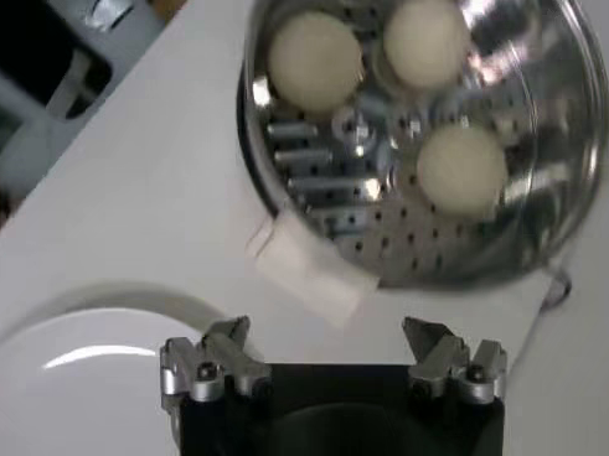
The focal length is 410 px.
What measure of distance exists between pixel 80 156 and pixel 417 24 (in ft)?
1.198

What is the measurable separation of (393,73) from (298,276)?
0.206m

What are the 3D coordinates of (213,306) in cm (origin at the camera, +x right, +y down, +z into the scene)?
(-10.1, 8.8, 46.1)

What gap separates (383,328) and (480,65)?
12.12 inches

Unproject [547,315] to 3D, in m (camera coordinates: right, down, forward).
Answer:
(0.329, 0.118, 0.548)

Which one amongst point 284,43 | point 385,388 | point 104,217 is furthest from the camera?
point 104,217

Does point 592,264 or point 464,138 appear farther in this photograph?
point 592,264

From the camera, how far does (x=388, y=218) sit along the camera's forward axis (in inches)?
14.09

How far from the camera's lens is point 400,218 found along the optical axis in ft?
1.182

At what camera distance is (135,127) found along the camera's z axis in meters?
0.463

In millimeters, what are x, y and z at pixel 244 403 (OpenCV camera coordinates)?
(-21, 61, 142)

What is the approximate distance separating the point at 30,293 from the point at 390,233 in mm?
368

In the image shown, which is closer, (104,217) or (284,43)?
(284,43)

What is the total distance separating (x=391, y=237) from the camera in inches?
14.06

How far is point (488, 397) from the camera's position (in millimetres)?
145

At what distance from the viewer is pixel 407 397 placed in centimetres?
14.8

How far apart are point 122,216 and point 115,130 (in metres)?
0.096

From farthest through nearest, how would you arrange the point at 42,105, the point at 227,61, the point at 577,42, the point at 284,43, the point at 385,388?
the point at 42,105
the point at 227,61
the point at 577,42
the point at 284,43
the point at 385,388

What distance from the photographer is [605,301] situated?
0.570 m

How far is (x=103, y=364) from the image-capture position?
0.423 meters

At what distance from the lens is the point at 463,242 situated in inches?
14.58

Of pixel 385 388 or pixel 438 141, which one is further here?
pixel 438 141

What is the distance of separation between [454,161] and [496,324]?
0.295 meters
